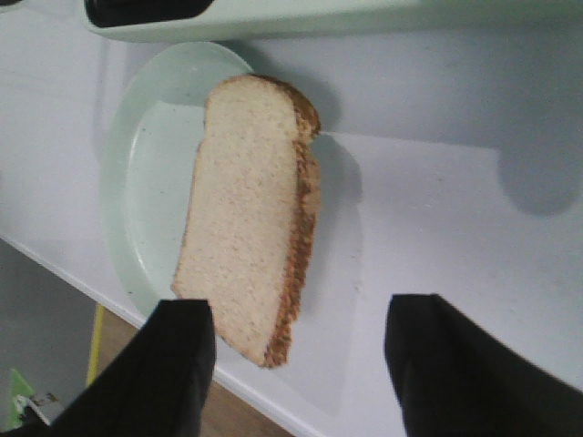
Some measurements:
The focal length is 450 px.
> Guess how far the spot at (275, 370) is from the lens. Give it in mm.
263
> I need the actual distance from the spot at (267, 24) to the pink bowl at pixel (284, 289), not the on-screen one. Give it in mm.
no pink bowl in view
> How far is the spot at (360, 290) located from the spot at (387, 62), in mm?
116
